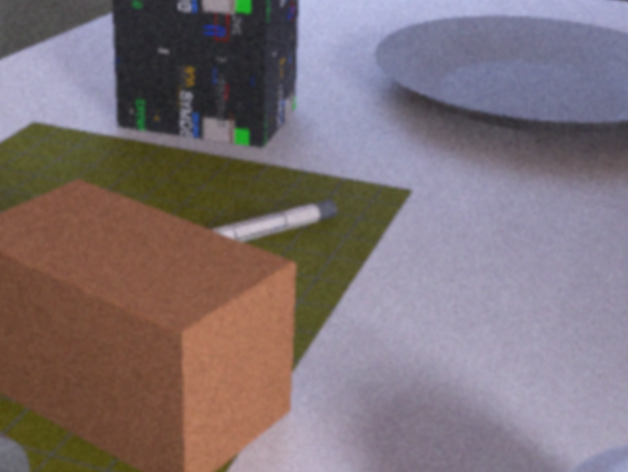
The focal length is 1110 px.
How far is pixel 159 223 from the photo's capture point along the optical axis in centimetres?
42.6

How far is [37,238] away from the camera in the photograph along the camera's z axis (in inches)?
16.23

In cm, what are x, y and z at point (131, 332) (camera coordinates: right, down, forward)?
(-6.1, 3.2, 37.4)

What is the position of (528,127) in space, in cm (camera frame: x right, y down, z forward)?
(13.3, -6.7, 69.0)

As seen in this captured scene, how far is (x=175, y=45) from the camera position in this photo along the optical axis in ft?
2.130

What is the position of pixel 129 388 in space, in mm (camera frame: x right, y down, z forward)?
(-64, 53, 386)

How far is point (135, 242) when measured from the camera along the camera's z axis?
0.412 metres

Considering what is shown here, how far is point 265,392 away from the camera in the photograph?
41.5 cm

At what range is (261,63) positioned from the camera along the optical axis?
0.640 metres

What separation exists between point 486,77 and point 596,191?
0.180m

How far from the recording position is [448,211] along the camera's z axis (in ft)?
1.961

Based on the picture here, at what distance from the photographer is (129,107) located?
67.6 cm

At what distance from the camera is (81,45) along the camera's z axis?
2.708 feet

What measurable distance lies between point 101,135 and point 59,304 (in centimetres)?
29.5
